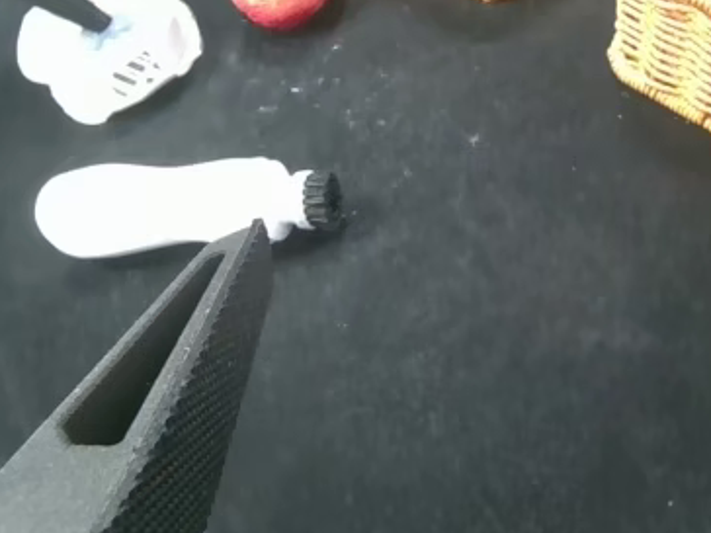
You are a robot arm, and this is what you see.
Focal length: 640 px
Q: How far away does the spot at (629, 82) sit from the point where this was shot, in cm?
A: 29.7 centimeters
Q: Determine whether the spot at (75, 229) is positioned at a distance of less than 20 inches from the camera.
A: yes
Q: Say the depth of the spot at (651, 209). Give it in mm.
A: 261 millimeters
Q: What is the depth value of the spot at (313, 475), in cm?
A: 25.3 centimeters
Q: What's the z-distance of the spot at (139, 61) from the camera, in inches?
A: 15.0 inches
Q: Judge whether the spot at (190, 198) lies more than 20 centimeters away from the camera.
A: yes
